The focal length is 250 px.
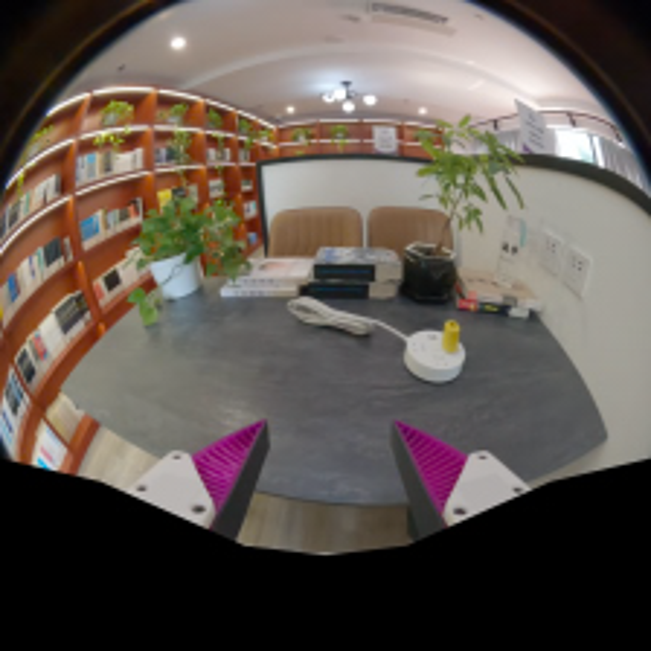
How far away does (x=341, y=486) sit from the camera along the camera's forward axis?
0.780 feet

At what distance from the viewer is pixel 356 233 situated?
1.05 m

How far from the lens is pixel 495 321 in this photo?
493 mm

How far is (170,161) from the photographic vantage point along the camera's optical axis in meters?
1.65

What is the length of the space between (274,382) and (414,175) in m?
1.52

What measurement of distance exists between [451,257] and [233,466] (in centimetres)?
57.2

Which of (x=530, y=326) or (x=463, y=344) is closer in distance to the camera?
(x=463, y=344)

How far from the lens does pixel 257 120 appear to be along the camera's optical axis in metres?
3.13

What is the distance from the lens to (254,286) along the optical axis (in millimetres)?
626

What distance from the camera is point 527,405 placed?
0.29 meters

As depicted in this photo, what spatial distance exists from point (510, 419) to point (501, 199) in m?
0.48

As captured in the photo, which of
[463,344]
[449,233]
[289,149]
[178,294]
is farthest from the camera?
[289,149]

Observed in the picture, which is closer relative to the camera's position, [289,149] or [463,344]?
[463,344]

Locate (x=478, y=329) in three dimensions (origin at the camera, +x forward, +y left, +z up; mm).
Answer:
(470, -322, -11)

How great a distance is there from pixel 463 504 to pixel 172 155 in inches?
109.16

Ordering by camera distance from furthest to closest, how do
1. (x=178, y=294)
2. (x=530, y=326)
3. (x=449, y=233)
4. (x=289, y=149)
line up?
(x=289, y=149)
(x=449, y=233)
(x=178, y=294)
(x=530, y=326)

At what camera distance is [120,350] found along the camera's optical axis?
457 millimetres

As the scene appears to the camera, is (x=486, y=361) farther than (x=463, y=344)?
No

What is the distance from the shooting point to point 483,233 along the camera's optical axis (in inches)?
32.74

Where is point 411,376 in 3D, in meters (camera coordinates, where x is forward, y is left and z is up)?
(0.378, -0.133, -0.081)

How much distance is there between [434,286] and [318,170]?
127.7 cm

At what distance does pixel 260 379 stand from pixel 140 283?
1.85 meters

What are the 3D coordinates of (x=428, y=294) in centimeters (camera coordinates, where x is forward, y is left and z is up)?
(55.1, -23.6, 6.8)
